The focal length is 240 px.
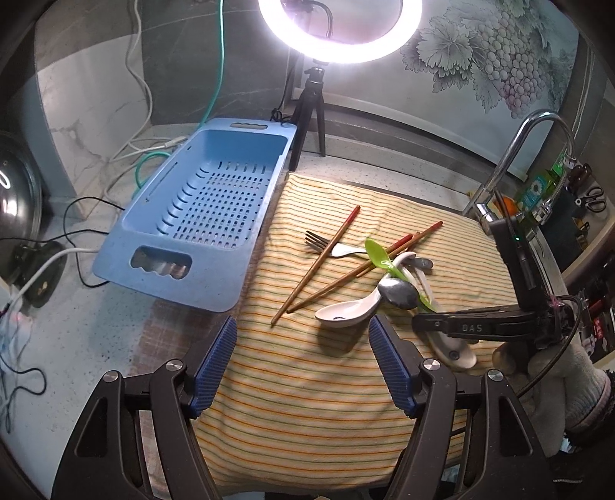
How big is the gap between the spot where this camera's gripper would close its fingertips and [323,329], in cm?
11.2

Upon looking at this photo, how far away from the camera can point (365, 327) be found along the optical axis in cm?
23.9

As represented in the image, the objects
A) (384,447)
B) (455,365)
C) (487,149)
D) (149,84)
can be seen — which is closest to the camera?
(384,447)

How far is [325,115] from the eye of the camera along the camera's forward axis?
472 millimetres

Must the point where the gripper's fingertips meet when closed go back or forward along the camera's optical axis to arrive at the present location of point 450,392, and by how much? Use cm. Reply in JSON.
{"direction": "back", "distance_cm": 7.3}

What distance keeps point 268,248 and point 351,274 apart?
4.12 inches

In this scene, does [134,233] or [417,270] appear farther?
[417,270]

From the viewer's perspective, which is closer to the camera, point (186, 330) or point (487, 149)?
point (186, 330)

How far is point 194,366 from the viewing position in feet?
0.246

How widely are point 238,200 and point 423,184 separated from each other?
1.411 ft

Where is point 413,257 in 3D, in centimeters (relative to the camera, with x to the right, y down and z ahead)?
(14.7, 0.3, 29.1)

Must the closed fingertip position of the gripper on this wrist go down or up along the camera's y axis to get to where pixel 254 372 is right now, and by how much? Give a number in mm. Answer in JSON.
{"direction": "down", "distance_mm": 75}

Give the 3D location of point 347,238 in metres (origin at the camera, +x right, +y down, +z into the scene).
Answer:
(0.059, -0.022, 0.314)

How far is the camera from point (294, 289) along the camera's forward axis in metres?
0.255

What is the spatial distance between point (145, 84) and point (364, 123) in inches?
21.45

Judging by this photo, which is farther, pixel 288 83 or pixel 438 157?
pixel 438 157

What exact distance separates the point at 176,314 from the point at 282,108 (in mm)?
452

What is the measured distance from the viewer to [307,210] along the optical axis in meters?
0.336

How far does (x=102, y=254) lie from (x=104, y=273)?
0.028 meters

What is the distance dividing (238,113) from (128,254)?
1.355ft

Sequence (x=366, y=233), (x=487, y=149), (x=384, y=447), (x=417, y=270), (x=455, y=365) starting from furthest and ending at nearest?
(x=487, y=149), (x=366, y=233), (x=417, y=270), (x=455, y=365), (x=384, y=447)

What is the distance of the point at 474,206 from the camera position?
0.396 meters

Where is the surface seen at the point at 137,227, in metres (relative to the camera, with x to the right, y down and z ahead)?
(-0.218, -0.037, 0.256)

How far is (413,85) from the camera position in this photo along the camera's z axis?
15.60 inches

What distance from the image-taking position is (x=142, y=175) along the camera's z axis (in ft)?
1.324

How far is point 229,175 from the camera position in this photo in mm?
412

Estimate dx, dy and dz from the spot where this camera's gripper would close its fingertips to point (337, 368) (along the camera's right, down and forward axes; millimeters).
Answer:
(33, 74, 77)
